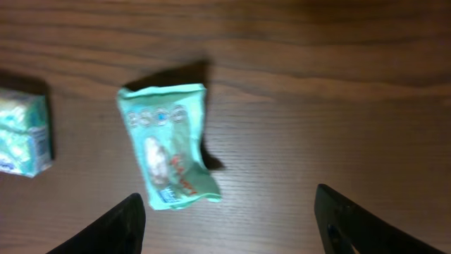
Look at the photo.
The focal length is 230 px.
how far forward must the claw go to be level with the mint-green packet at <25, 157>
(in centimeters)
10.2 cm

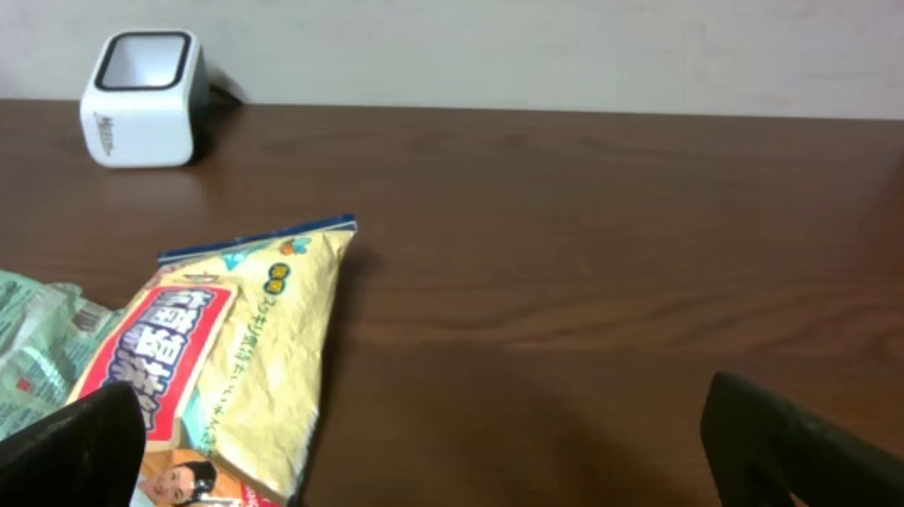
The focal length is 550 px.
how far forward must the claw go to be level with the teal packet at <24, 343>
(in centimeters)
13.9 cm

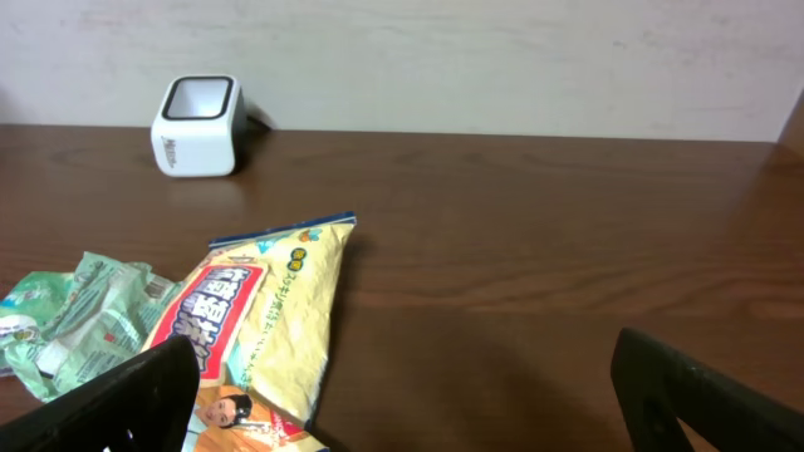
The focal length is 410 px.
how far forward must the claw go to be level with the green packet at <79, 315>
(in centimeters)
12.9 cm

